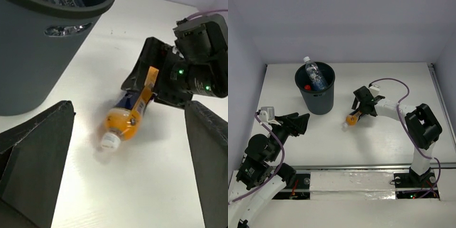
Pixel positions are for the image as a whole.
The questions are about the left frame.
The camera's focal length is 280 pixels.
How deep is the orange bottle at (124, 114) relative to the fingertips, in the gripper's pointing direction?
16.2 centimeters
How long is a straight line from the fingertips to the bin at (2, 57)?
21.6 centimeters
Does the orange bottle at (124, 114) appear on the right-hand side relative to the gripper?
no
